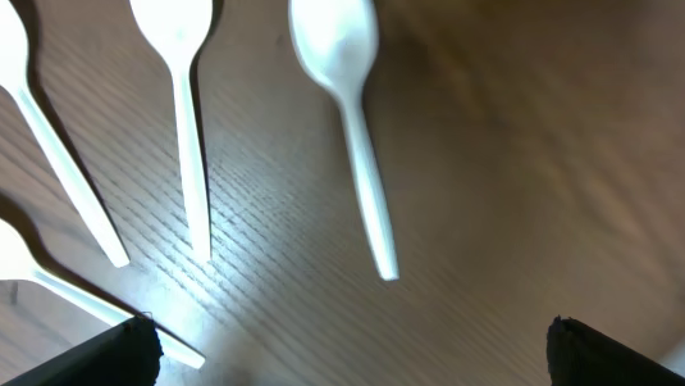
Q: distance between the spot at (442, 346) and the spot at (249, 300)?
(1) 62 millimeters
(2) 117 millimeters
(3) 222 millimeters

2

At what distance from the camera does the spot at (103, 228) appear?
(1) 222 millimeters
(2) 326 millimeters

1

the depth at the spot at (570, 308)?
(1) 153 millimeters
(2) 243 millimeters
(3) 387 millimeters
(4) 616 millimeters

2

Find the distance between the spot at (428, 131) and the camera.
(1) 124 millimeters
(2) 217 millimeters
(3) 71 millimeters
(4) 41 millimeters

2

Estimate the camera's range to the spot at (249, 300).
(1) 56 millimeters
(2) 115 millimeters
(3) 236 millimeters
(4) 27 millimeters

3

